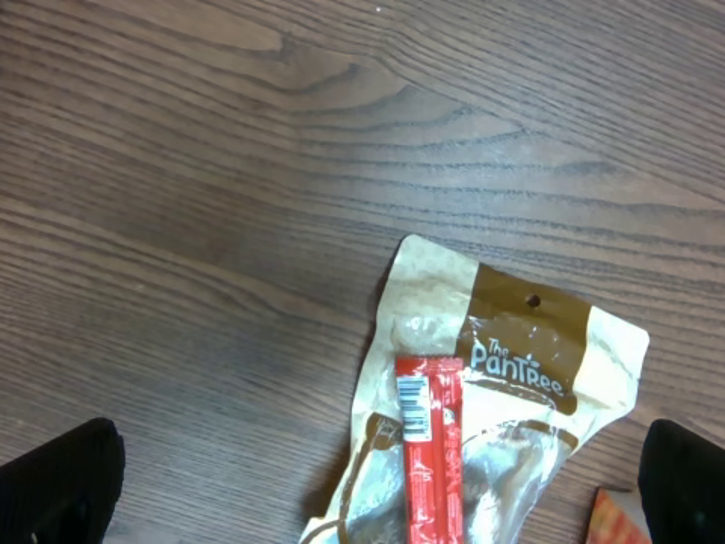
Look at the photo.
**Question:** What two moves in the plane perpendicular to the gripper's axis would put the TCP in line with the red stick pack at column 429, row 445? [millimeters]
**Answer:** The alignment correction needed for the red stick pack at column 429, row 445 in the gripper's frame is 28 mm to the right and 112 mm down.

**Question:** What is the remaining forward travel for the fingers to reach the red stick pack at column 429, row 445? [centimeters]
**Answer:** Estimated 11.2 cm.

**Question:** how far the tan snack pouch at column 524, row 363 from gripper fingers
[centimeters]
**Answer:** My estimate: 17.6 cm.

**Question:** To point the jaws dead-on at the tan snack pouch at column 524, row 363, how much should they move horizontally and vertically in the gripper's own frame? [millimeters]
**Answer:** It's 78 mm to the right and 80 mm down.

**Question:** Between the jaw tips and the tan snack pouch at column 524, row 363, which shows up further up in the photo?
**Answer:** The tan snack pouch at column 524, row 363 is further up in the photo.

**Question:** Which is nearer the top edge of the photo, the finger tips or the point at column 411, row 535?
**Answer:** The finger tips are nearer the top of the photo than the point at column 411, row 535.

